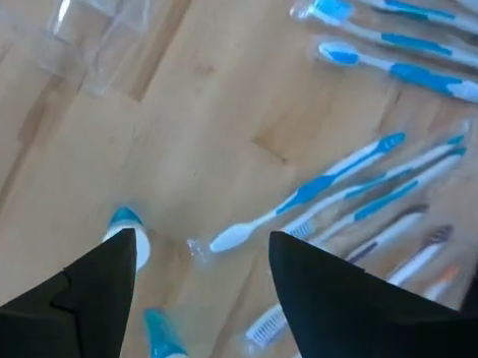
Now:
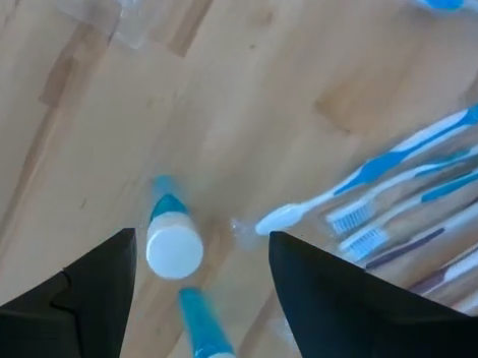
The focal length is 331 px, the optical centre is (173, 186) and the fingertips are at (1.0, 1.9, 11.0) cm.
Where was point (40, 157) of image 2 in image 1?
[13, 188]
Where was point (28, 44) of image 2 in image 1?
[9, 91]
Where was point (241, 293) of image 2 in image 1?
[201, 311]
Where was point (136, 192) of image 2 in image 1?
[101, 217]
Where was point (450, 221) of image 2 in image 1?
[380, 235]
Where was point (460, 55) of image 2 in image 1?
[367, 98]
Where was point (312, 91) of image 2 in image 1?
[249, 128]
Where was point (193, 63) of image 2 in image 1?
[149, 107]
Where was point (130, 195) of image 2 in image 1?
[96, 219]
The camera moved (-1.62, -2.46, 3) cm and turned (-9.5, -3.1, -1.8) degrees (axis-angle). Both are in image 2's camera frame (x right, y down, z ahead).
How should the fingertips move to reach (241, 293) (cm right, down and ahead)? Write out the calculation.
In image 1: (201, 311)
Lens distortion: small
Without the rotation = (201, 311) rotated by (9.5, 3.1, 1.8) degrees = (214, 253)
Disparity in y = 253 - 293 = -40 px
Pixels from centre = 253 - 186 = 67 px
Depth = (focal length · move down - pixels from centre · move ahead) / disparity = (331 · (-2.46) - 67 · 3) / (-40) = (-814.26 - 201) / (-40) = -1015.26 / (-40) = 25.4 cm
Right of the camera = (x - centre x) · depth / focal length = (241 - 173) · 25.4 / 331 = 5.2 cm
Down from the camera = (y - centre y) · depth / focal length = (293 - 186) · 25.4 / 331 = 8.2 cm
From the fingertips = (right, down, depth) - fingertips = (5.2, 8.2, 25.4) - (1.0, 1.9, 11.0) = (4.2, 6.3, 14.4) cm
If I closed now, would that point be between the fingertips? no
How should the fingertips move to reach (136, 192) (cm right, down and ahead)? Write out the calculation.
In image 1: (101, 217)
Lens distortion: small
Without the rotation = (101, 217) rotated by (9.5, 3.1, 1.8) degrees = (120, 160)
Disparity in y = 160 - 192 = -32 px
Pixels from centre = 160 - 186 = -26 px
Depth = (focal length · move down - pixels from centre · move ahead) / disparity = (331 · (-2.46) - (-26) · 3) / (-32) = (-814.26 - (-78)) / (-32) = -736.26 / (-32) = 23.0 cm
Right of the camera = (x - centre x) · depth / focal length = (136 - 173) · 23.0 / 331 = -2.6 cm
Down from the camera = (y - centre y) · depth / focal length = (192 - 186) · 23.0 / 331 = 0.4 cm
From the fingertips = (right, down, depth) - fingertips = (-2.6, 0.4, 23.0) - (1.0, 1.9, 11.0) = (-3.6, -1.5, 12.0) cm
If I closed now, would that point be between the fingertips? no
